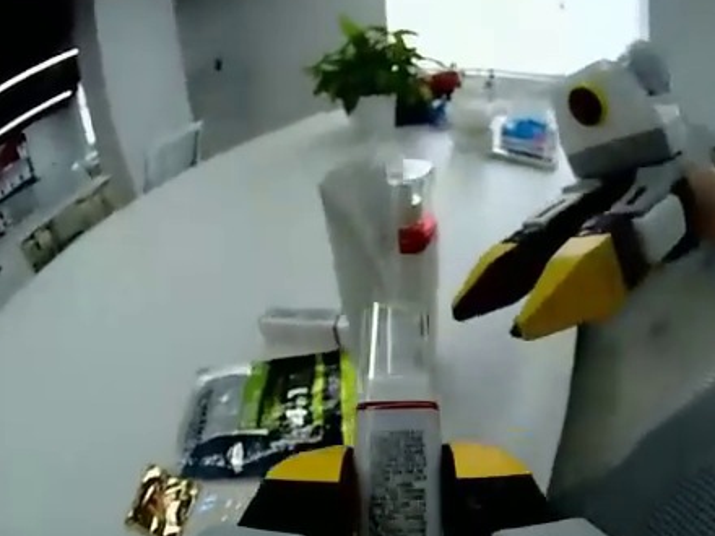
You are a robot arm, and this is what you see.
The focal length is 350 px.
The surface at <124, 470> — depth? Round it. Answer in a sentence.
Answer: The surface at <124, 470> appears at a camera distance of 9 in.
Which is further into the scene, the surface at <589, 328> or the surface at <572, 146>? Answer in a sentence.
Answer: In this photo, of the surface at <589, 328> and the surface at <572, 146>, the more distant one is the surface at <589, 328>.
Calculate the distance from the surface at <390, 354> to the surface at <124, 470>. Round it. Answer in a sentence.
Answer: In the real scene, the surface at <390, 354> and the surface at <124, 470> are separated by 11 in, point to point.
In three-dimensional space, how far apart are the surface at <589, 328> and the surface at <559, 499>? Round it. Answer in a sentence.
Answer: Going straight from the surface at <589, 328> to the surface at <559, 499> covers 7 in.
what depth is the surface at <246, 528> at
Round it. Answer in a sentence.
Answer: From the lens, the surface at <246, 528> is about 2 in away.
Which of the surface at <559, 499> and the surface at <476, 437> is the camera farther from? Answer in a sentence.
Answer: Of the two, the surface at <559, 499> and the surface at <476, 437>, the farther is the surface at <476, 437>.
